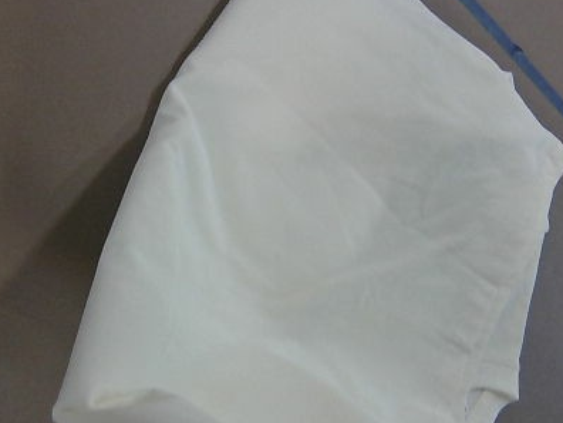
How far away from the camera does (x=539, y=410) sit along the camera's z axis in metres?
0.543

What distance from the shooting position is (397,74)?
0.413m

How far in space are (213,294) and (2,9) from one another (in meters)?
0.168

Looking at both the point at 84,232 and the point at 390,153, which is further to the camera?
the point at 390,153

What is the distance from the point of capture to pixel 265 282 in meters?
0.365

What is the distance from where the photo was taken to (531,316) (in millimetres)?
524

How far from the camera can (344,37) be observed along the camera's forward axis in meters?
0.391

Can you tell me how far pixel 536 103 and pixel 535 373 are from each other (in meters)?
0.217

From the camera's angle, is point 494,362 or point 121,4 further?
point 494,362

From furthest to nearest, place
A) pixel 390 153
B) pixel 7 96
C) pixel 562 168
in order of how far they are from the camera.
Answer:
pixel 562 168 → pixel 390 153 → pixel 7 96

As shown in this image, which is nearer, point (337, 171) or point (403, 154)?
point (337, 171)

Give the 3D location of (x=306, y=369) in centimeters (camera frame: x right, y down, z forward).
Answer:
(1.4, 8.8, 36.8)

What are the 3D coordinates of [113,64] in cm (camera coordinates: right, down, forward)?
(-8.2, -7.2, 32.4)

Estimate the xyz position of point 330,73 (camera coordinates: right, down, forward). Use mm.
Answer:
(29, -81, 386)

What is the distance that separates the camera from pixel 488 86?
1.491 ft

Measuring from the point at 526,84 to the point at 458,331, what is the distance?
0.191 meters

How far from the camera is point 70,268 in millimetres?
322

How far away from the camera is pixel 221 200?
1.149 ft

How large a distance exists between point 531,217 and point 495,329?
0.286ft

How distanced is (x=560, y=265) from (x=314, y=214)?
0.264 metres

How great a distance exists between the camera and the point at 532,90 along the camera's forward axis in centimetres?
49.7

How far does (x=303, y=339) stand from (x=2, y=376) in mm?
158

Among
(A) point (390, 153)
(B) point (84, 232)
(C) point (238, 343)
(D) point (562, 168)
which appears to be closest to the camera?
(B) point (84, 232)
